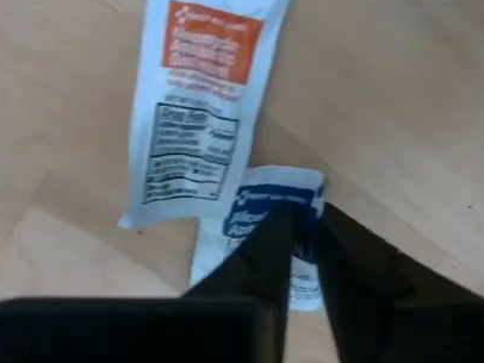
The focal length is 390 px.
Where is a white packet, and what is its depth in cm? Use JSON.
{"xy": [217, 5], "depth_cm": 7.6}
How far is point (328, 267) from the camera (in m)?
0.085
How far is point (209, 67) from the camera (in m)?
0.082
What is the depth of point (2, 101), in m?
0.085
